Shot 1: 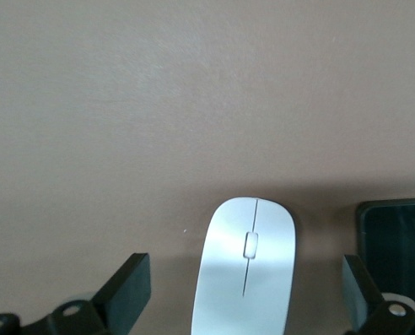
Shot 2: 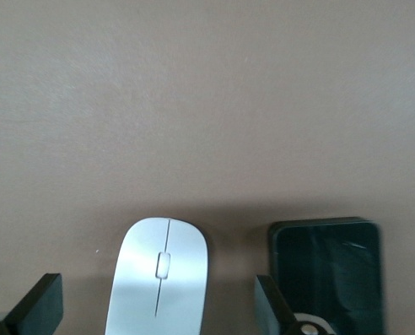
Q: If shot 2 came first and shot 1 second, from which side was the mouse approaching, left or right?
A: Left
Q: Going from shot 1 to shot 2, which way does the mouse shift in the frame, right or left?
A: Left
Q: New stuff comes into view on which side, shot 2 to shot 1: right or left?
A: Left
